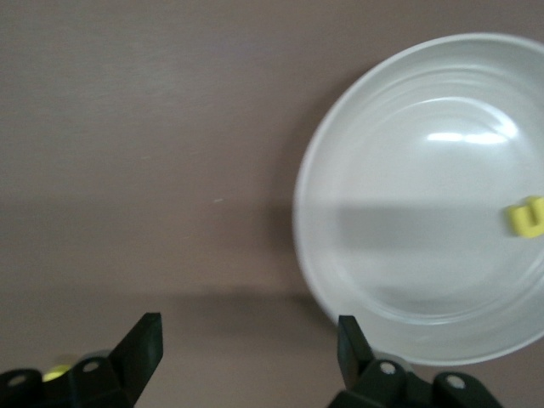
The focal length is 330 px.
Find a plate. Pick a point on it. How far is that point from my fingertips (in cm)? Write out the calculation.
Where the fingertips would meet: at (252, 325), depth: about 16.4 cm
Plate: at (418, 161), depth: about 20.8 cm
Forward = object depth - fingertip depth = 20.8 - 16.4 = 4.4 cm
Right of the fingertips: about 10.3 cm
Down from the fingertips: about -8.8 cm
Straight-line distance = sqrt(forward^2 + right^2 + down^2) = sqrt(4.4^2 + 10.3^2 + (-8.8)^2) = 14.2 cm
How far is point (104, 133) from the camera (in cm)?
20.7
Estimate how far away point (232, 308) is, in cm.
22.7
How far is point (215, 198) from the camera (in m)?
0.214
